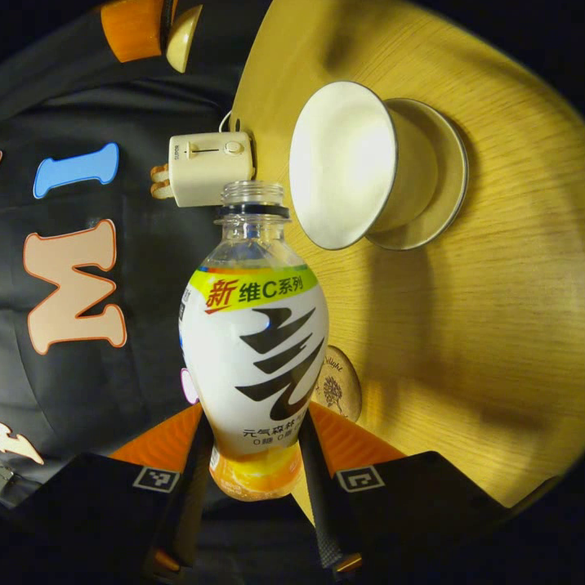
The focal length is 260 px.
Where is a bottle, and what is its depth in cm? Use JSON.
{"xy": [252, 318], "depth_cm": 7.9}
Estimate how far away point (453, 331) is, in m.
0.109
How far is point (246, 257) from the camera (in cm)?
8.6
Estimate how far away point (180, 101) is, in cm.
61.7
